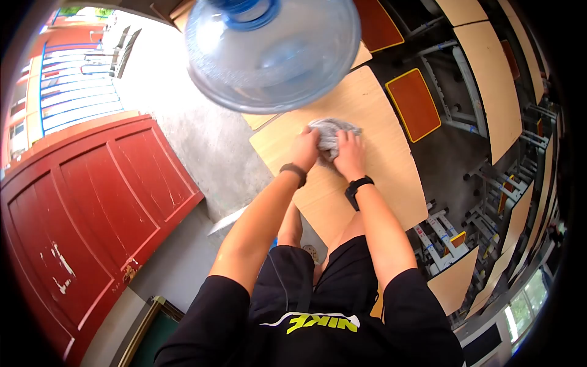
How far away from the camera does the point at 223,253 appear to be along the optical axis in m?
0.278

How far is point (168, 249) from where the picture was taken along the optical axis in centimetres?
110.3

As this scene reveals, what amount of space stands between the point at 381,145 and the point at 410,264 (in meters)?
0.398

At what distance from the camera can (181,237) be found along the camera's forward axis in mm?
1280

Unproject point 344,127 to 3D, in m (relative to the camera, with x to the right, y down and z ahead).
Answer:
(0.172, -0.160, 0.522)

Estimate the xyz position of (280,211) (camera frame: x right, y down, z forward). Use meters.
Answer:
(-0.013, 0.061, 0.380)

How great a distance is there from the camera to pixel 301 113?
547mm

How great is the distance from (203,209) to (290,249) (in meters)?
1.216

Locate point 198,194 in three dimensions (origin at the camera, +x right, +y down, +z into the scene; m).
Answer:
(-0.779, 0.122, 1.528)

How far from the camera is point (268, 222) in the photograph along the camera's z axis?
1.140 ft

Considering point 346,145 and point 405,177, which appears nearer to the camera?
point 346,145

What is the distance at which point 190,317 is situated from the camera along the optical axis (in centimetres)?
17.4

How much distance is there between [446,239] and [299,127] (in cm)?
137.4

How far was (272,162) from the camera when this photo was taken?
621 millimetres

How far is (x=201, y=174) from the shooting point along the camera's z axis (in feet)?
4.991

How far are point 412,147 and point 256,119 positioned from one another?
1.302 metres

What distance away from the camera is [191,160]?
1477 millimetres

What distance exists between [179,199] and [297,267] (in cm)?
114.4

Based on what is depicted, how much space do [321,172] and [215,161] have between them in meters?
1.101
